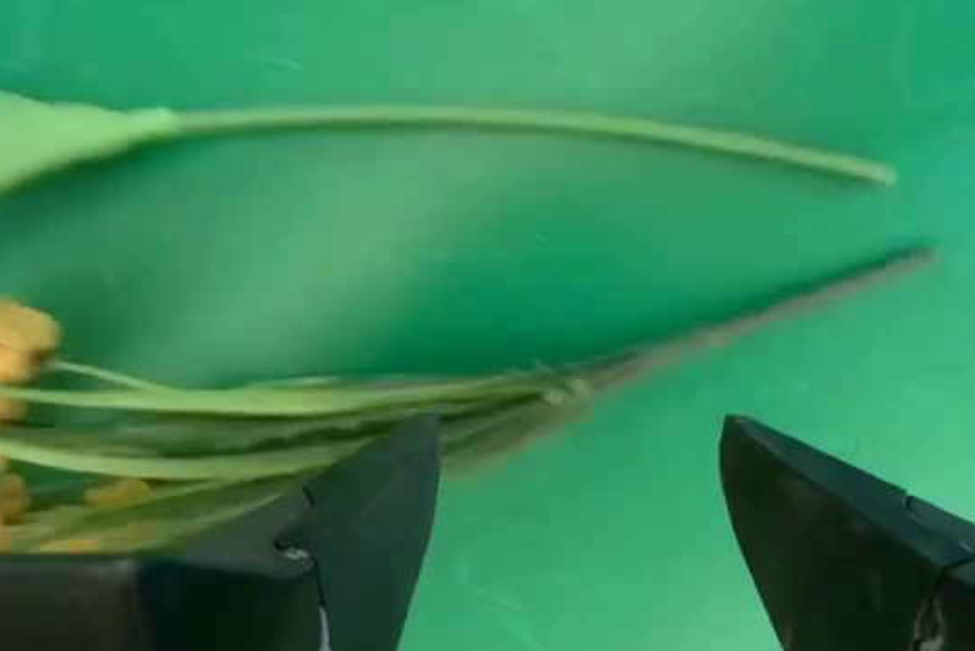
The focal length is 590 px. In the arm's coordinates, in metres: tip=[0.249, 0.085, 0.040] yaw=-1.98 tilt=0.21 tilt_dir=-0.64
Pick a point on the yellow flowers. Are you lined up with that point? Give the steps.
Yellow flowers: at (199, 429)
Going straight down, the gripper lands at: (544, 383)
Error right in the image ≈ -0.086 m
Error up in the image ≈ -0.009 m
Image right, in the arm's axes = (cos(yaw), sin(yaw)) = (cos(-1.98), sin(-1.98)) = (-0.398, -0.917)
Image up, in the arm's axes = (-sin(yaw), cos(yaw)) = (0.917, -0.398)
Move = error right * image right + error up * image up = -0.086 * (-0.398, -0.917) + (-0.009) * (0.917, -0.398) = (0.026, 0.082) m
New position = tip + move = (0.249, 0.085) + (0.026, 0.082) = (0.275, 0.167) m
Length of the move = sqrt(0.026^2 + 0.082^2) = 0.086 m
Lined up (within 0.02 m)? 0.086 >= 0.02, so no
